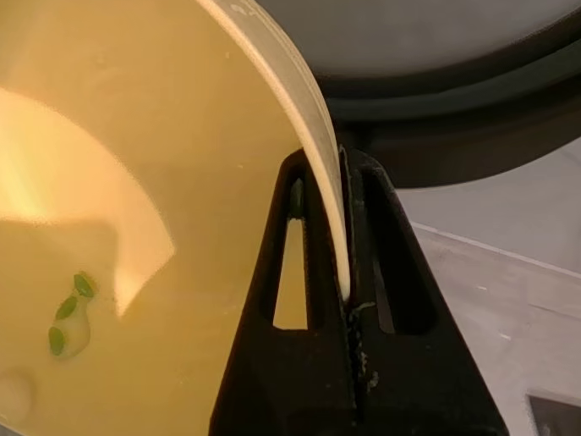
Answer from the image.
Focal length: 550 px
- estimated depth of point (2, 96): 182 mm
- point (150, 231) z-depth: 202 mm
- real distance point (150, 328) to point (150, 231): 35 mm
- sensor-to-point (81, 356) distance: 192 mm
- point (122, 316) distance from viewpoint: 202 mm
